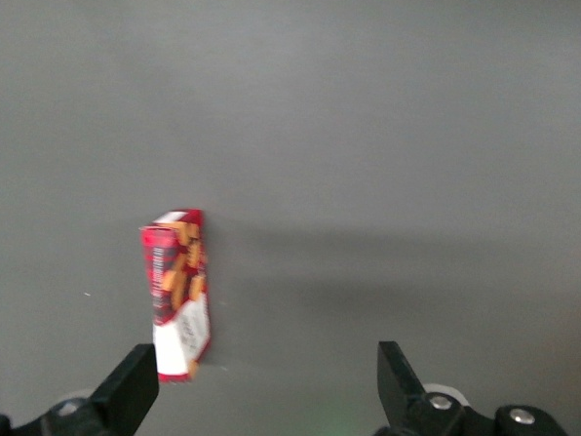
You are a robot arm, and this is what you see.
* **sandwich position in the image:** Not found.
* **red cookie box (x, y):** (176, 295)
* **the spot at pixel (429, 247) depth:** 531 mm.
